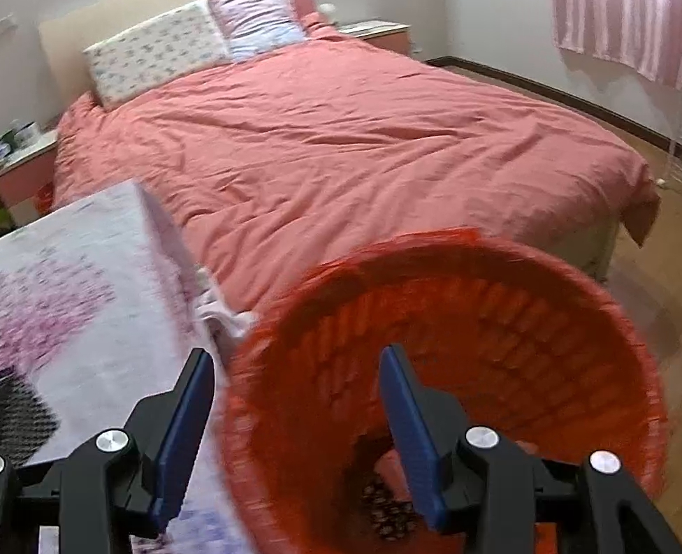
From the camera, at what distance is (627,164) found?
0.874 metres

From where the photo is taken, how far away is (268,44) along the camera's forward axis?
6.156 ft

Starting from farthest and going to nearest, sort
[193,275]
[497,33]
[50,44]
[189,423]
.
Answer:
1. [497,33]
2. [50,44]
3. [193,275]
4. [189,423]

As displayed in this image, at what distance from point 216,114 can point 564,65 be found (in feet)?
6.671

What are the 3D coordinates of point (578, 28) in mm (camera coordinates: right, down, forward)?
(1327, -1307, 1796)

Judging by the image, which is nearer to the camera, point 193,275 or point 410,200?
point 193,275

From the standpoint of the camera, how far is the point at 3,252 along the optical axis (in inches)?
15.65

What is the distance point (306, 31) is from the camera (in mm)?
2013

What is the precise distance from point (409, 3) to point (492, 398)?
2.840 metres

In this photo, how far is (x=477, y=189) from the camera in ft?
2.629

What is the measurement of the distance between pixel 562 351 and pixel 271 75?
1.624 metres

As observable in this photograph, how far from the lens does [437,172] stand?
0.877 m

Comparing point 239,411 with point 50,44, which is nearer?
point 239,411

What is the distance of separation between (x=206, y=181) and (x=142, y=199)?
0.570m

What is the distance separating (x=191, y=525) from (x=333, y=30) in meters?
2.244

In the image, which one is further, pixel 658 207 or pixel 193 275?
pixel 658 207

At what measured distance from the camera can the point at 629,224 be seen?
1027 millimetres

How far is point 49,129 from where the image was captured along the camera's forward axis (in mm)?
1767

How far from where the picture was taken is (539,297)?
1.018ft

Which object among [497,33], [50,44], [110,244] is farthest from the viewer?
[497,33]

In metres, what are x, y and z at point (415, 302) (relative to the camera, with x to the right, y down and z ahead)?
(0.062, 0.022, 0.353)

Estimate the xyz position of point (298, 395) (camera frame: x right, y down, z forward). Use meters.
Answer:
(-0.030, 0.087, 0.308)

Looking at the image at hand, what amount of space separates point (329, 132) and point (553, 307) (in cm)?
92.3
